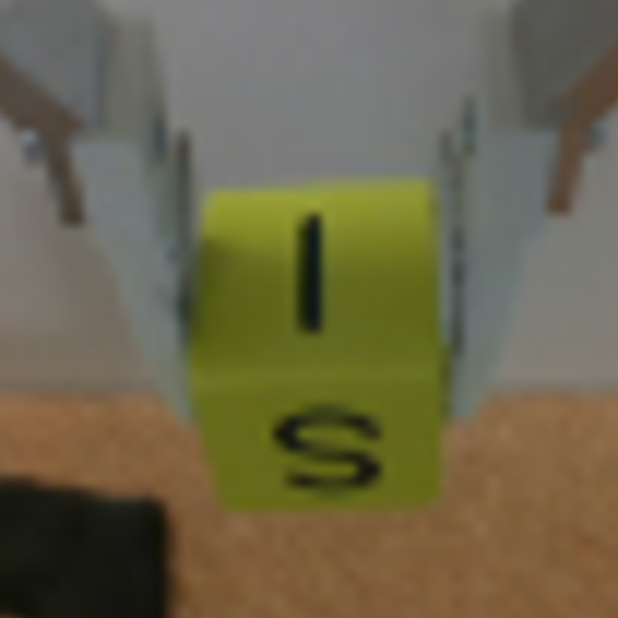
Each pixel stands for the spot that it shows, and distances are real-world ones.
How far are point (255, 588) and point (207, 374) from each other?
271 millimetres

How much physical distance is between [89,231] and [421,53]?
13.7 centimetres

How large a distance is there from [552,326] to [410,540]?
9.9 cm

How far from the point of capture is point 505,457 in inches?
19.25

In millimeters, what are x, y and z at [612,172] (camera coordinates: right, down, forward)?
(102, -46, 419)

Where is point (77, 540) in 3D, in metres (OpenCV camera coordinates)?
(-0.052, 0.052, 0.284)

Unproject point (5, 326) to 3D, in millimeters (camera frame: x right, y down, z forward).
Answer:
(-117, 7, 489)

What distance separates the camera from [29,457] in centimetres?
50.1

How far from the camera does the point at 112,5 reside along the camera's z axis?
383mm

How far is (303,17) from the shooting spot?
381mm

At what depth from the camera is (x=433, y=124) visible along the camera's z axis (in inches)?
16.19

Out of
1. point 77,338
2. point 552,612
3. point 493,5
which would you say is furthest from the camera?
point 77,338

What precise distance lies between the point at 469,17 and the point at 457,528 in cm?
19.4

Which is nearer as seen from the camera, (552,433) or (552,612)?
(552,612)

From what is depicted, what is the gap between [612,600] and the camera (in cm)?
44.4

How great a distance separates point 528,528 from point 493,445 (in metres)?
0.040

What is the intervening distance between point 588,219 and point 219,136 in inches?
5.16

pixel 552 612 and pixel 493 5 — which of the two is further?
pixel 552 612

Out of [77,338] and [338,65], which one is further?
[77,338]

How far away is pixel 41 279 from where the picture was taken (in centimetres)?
46.8

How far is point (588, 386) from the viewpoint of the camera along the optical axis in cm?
50.5

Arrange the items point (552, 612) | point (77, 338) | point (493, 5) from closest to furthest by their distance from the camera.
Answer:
point (493, 5)
point (552, 612)
point (77, 338)

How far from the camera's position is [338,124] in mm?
412
